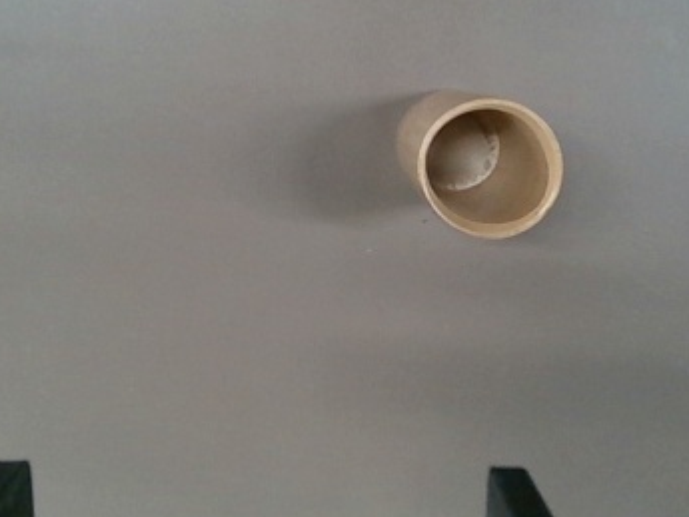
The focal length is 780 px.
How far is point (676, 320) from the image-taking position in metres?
0.60

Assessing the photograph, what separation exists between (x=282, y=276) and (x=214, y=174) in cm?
9.1

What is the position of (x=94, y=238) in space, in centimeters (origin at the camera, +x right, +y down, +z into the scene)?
(-18.6, -1.5, 56.8)

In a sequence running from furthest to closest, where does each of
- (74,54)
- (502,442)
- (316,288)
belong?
(502,442)
(316,288)
(74,54)

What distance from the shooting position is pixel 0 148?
0.55 metres

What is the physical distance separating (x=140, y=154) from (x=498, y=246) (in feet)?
0.89

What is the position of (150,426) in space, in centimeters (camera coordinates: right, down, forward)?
(-15.2, 13.1, 61.1)

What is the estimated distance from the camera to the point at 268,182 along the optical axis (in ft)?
1.84

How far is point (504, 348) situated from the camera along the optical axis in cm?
60.4

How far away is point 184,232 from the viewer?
57.0 cm

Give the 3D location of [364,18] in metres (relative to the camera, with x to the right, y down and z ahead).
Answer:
(0.014, -0.169, 0.534)

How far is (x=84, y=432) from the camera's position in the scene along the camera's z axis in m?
0.61

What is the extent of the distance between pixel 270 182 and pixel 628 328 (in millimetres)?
295

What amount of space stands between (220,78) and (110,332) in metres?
0.21

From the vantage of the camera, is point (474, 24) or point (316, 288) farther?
point (316, 288)

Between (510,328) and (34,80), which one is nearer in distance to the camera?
(34,80)

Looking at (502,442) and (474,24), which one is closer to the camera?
(474,24)

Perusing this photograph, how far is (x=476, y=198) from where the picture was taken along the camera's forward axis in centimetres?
52.7

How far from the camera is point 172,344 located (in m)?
0.59

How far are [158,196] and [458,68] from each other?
236mm

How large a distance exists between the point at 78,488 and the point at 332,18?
41.6cm

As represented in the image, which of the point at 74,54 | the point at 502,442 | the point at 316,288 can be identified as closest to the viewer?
the point at 74,54

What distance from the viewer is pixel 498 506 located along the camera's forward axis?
144 millimetres
